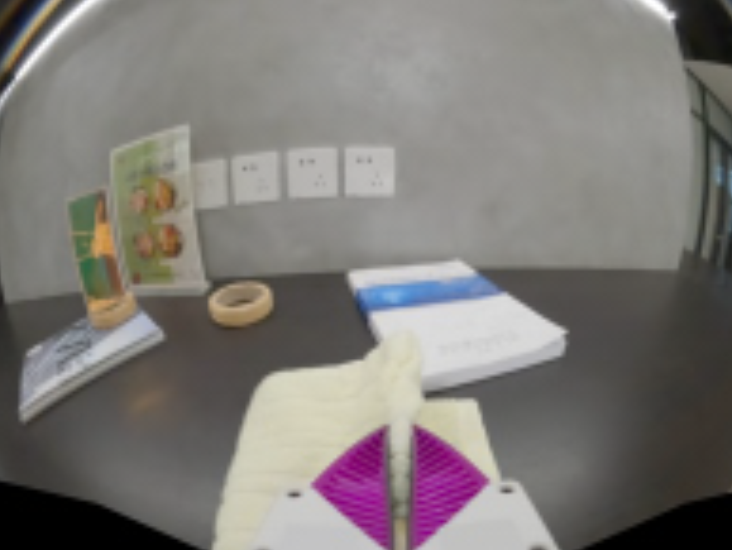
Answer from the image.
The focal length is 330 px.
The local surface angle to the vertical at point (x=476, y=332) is 90 deg.
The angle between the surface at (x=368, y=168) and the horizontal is 89 deg.
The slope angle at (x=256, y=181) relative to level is 89 deg.
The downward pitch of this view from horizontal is 21 deg.
